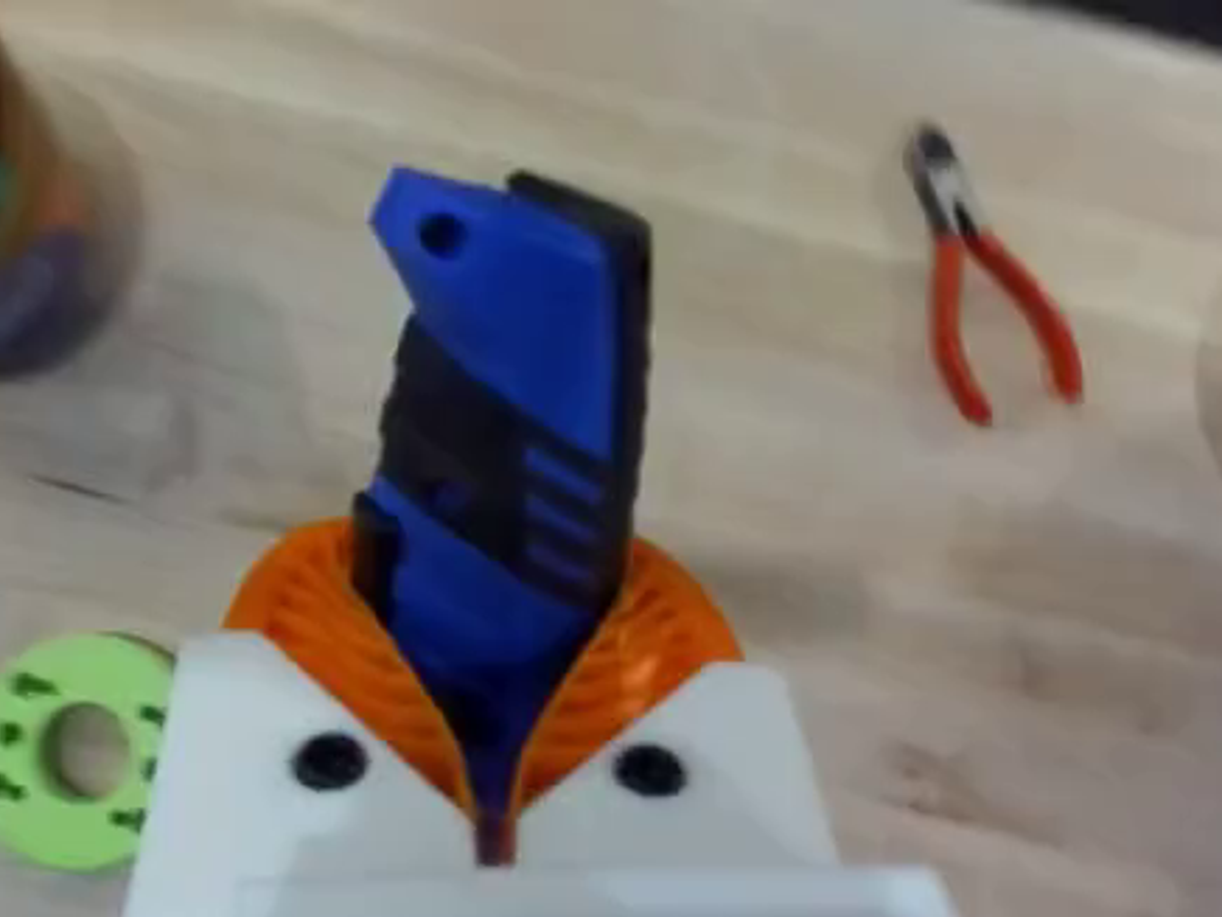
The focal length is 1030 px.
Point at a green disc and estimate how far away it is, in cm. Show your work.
Location: (71, 831)
Edge pixels: (40, 863), (80, 636)
Span in pixels = √((80 − 40)² + (863 − 636)²) = 230 px
Physical span ≈ 8.5 cm
Depth = focal length × physical span ÷ span in pixels = 1030 × 8.5 ÷ 230 = 38.1 cm
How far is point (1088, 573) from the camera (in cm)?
44.3
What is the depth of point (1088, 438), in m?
0.451
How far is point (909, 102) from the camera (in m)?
0.468
